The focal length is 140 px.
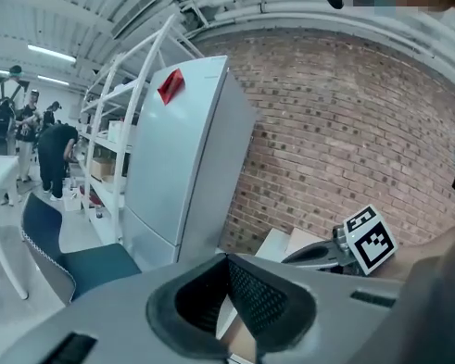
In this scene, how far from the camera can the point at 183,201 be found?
537mm

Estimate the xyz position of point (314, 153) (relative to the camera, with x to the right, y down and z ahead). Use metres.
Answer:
(0.577, -0.193, 0.841)

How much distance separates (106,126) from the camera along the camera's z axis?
164.4 cm

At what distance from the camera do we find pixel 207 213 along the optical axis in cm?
75.2

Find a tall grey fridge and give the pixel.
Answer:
(188, 156)

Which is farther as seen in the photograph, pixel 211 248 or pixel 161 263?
pixel 211 248

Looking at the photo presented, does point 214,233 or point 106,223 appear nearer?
point 214,233

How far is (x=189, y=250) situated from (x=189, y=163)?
474 mm

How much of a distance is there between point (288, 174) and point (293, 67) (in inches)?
33.84

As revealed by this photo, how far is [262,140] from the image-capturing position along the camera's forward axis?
3.266 ft

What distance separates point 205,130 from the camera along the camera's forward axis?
51.3cm

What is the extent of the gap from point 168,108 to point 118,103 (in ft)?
3.647

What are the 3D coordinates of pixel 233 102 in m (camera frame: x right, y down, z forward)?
(0.033, -0.389, 0.633)

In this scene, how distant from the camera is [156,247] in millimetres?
607

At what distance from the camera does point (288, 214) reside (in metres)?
0.915

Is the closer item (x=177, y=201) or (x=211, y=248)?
(x=177, y=201)

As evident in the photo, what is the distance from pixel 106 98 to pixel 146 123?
879 millimetres

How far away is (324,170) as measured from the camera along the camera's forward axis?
0.816m
